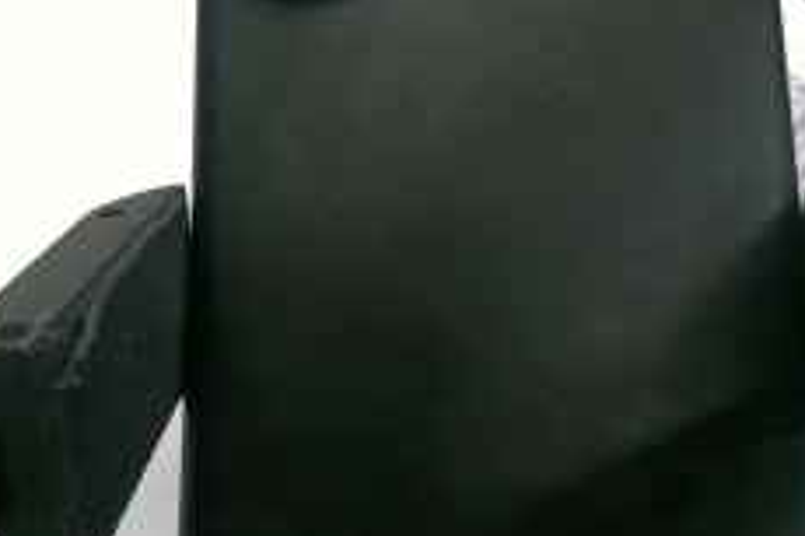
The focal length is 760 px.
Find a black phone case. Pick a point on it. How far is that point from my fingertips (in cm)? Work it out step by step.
Where the fingertips would meet: at (480, 234), depth ≈ 11.2 cm
Black phone case: at (509, 453), depth ≈ 8.9 cm
Ahead = object depth − fingertip depth = 8.9 − 11.2 = -2.3 cm
Right of the fingertips ≈ 0.1 cm
Down from the fingertips ≈ 2.5 cm
Total distance = √(ahead² + right² + down²) = √((-2.3)² + 0.1² + 2.5²) = 3.4 cm
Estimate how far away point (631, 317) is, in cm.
9.1
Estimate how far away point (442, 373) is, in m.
0.091
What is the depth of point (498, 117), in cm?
9.6
